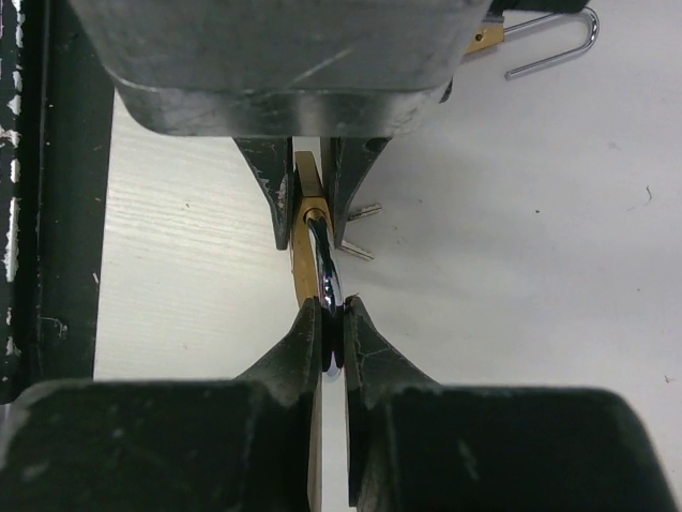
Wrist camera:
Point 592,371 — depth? ~10.1 in
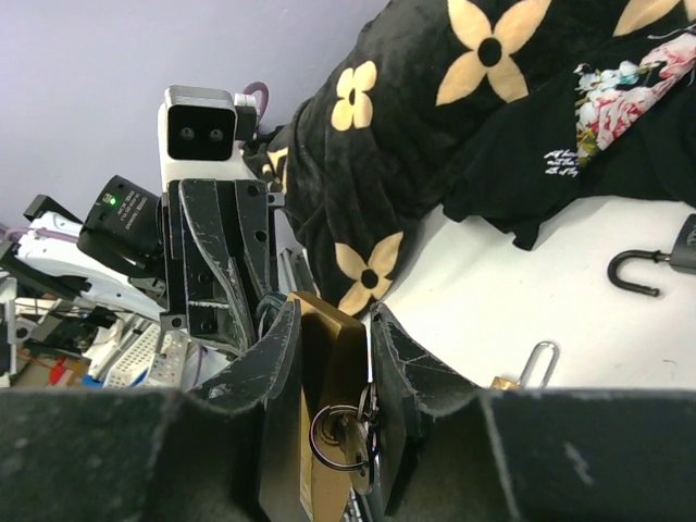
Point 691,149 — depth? ~15.5 in
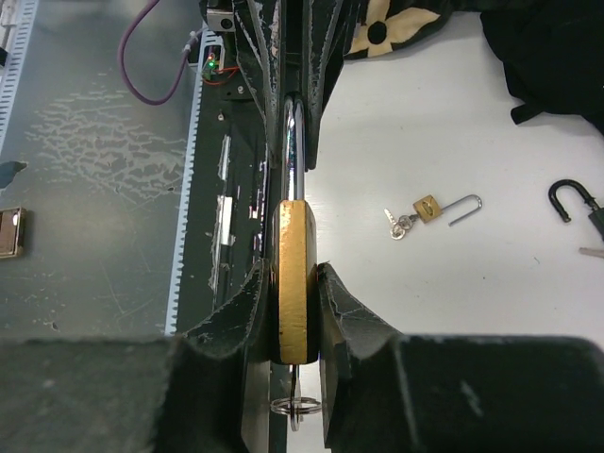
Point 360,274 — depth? ~18.9 in
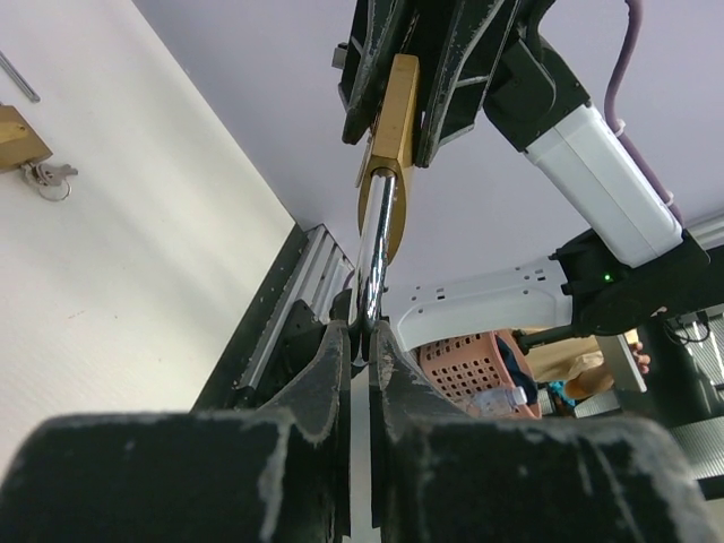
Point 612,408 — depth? ~150.0 in
